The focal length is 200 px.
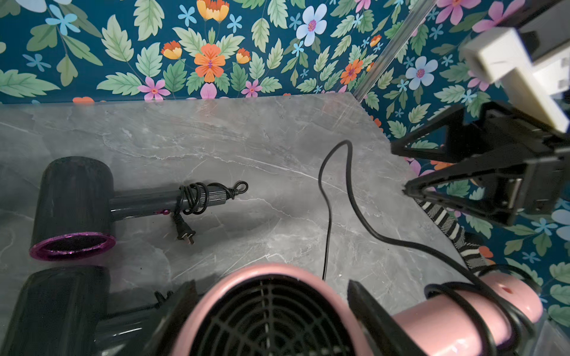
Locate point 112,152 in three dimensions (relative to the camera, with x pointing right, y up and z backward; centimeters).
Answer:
(-29.2, 4.6, -35.7)

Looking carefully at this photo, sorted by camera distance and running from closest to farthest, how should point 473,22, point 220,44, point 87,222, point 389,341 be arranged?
point 389,341, point 87,222, point 220,44, point 473,22

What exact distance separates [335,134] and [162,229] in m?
0.509

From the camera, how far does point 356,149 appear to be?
24.01 inches

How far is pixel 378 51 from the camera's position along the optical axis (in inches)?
26.24

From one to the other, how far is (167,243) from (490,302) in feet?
1.221

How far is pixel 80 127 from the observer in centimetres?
36.0

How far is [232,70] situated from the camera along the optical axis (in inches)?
19.27

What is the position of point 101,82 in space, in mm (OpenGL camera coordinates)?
(-340, 177, -389)

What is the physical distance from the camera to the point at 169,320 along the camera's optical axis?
67 millimetres

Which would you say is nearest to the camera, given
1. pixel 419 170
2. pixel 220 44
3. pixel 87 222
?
pixel 87 222

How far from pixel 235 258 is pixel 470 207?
0.305 metres

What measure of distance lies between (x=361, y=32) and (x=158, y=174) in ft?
2.111

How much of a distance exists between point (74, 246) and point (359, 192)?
54.5cm

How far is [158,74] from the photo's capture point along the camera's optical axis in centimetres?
42.2

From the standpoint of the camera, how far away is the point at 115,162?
1.150 feet

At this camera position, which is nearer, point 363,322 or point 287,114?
point 363,322

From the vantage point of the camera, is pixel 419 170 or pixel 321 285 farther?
pixel 419 170

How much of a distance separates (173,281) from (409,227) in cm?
54.0

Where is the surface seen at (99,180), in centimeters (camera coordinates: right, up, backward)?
(-24.2, -0.1, -27.3)

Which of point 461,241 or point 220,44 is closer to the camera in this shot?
point 220,44

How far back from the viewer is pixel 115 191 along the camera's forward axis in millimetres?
326

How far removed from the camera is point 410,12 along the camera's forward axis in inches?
23.51
